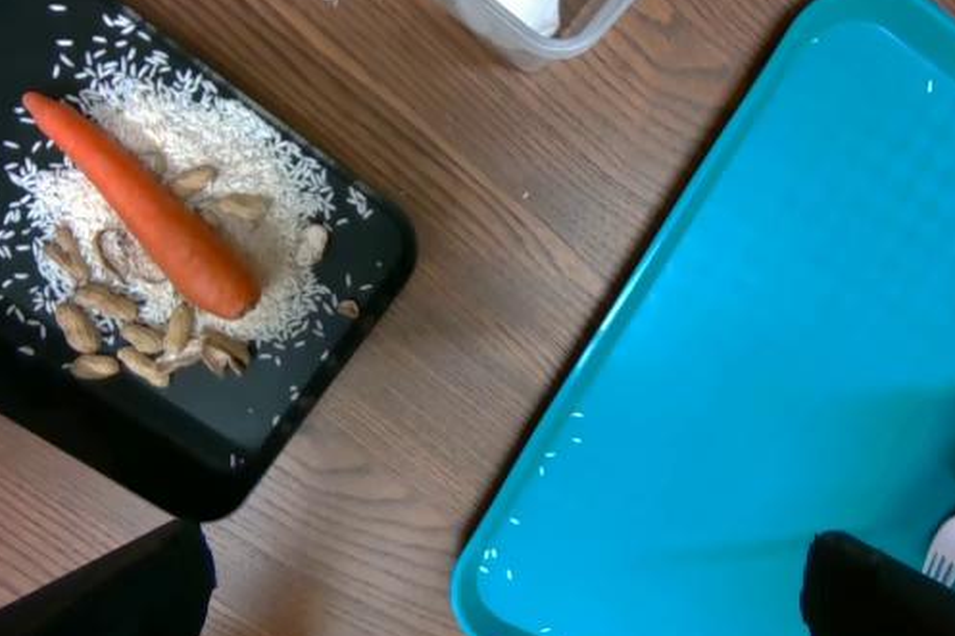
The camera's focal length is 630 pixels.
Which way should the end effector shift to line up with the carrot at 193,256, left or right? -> left
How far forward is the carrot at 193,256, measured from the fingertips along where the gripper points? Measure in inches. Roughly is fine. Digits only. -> 8
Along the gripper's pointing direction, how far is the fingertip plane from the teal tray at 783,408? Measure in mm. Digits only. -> 228
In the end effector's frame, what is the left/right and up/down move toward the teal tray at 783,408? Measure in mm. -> right by 155, then down by 121
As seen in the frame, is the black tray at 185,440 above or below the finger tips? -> above
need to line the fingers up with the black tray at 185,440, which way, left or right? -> left
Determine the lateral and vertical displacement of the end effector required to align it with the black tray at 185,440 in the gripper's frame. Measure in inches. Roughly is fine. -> left by 7, then down by 5
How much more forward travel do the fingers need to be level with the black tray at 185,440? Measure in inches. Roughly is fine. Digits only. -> 8
